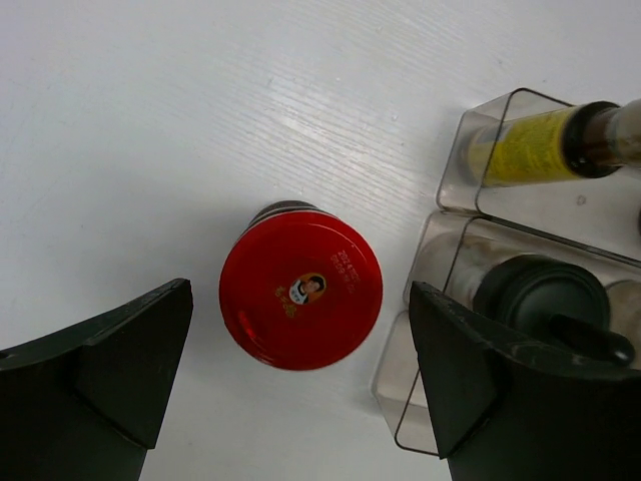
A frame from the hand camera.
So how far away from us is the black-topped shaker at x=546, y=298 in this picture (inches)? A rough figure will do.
approx. 7 inches
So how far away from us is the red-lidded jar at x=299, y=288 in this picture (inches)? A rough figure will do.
approx. 6 inches
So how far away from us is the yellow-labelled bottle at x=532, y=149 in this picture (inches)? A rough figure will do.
approx. 8 inches
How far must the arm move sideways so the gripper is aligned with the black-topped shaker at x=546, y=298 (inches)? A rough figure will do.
5 inches right
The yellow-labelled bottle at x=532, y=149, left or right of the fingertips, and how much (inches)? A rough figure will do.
5 inches right
